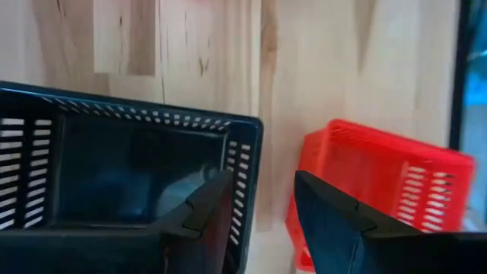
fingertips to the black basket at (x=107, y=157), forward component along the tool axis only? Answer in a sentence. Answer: To be level with the black basket at (x=107, y=157), the gripper must still advance 7.9 centimetres.
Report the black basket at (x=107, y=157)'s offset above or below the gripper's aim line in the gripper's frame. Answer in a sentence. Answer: The TCP, moving up or down in the end effector's frame to center on the black basket at (x=107, y=157), needs to go 2.3 centimetres down.
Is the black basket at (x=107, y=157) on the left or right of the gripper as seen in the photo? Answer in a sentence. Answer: In this image, the black basket at (x=107, y=157) sits on the gripper's left.
